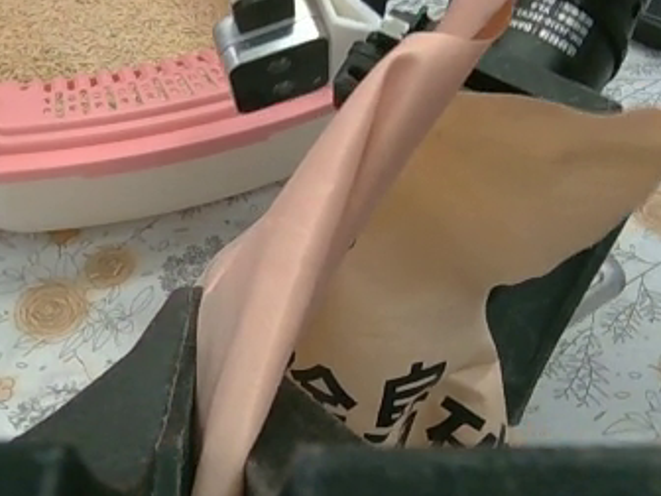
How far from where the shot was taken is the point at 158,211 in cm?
43.3

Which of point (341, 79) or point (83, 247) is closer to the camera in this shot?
point (341, 79)

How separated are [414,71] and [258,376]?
40 mm

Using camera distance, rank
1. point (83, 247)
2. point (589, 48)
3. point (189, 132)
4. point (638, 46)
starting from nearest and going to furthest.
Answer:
point (589, 48), point (189, 132), point (83, 247), point (638, 46)

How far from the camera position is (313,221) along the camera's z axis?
89 millimetres

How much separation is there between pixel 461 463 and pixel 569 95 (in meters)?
0.226

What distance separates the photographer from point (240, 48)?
290 millimetres

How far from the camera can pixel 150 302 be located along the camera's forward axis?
1.343 feet

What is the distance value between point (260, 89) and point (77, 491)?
0.278 meters

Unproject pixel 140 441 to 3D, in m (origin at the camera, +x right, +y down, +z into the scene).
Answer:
(-0.019, 0.020, 0.078)

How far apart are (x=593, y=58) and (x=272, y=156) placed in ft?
0.652

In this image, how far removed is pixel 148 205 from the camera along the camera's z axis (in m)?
0.421

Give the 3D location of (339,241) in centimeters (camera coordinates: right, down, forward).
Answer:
(0.1, -0.1, 9.5)

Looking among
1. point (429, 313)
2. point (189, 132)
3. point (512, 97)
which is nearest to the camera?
point (512, 97)

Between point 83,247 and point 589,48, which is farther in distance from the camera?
point 83,247

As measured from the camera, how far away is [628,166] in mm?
136

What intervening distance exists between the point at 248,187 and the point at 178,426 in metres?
0.377

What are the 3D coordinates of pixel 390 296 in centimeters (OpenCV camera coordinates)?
(1.1, 0.9, 14.9)

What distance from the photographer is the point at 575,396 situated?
15.98 inches

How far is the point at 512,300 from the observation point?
244 millimetres

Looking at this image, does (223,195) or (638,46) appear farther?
(638,46)

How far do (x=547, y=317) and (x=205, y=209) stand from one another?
25.8 cm

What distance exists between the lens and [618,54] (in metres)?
0.282
